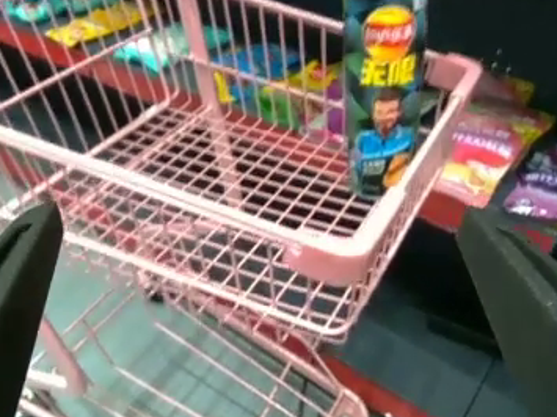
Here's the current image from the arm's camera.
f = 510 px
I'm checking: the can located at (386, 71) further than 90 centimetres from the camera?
No
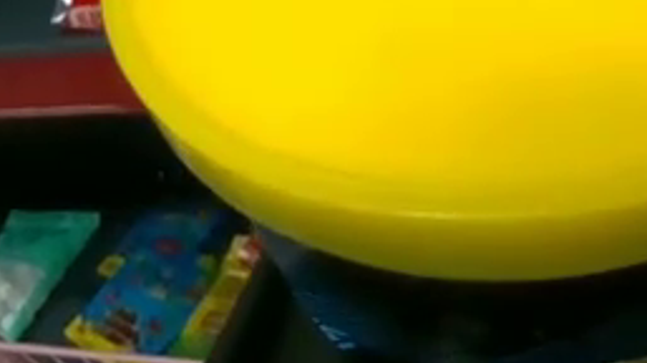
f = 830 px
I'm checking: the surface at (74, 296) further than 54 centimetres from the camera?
Yes
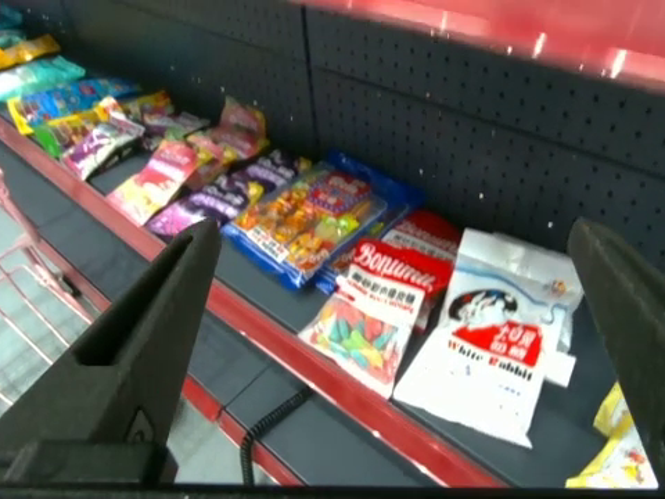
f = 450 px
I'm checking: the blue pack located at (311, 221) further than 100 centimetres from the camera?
No
